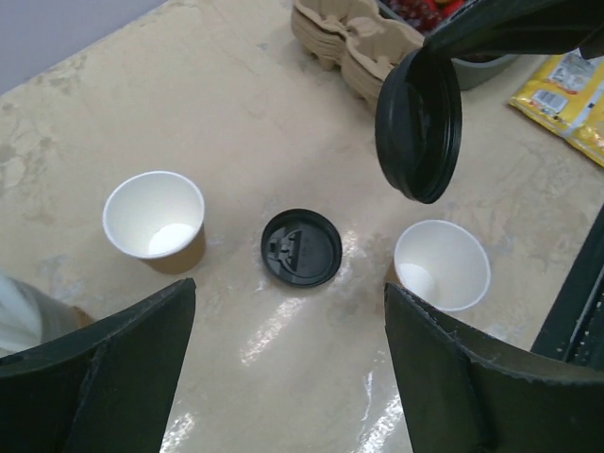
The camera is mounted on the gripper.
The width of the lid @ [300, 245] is 88 millimetres.
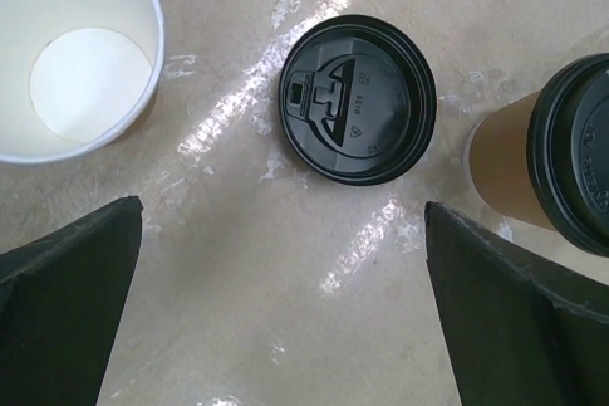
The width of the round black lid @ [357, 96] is 87 millimetres.
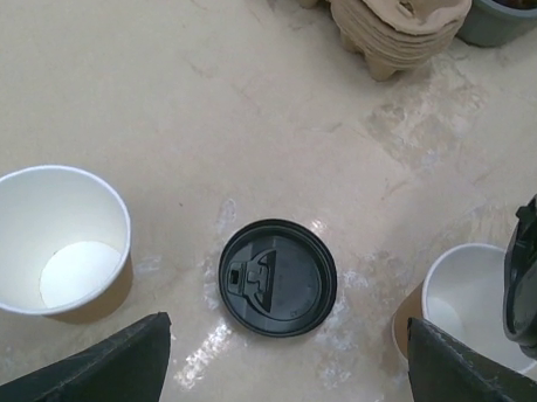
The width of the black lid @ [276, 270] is 89 millimetres.
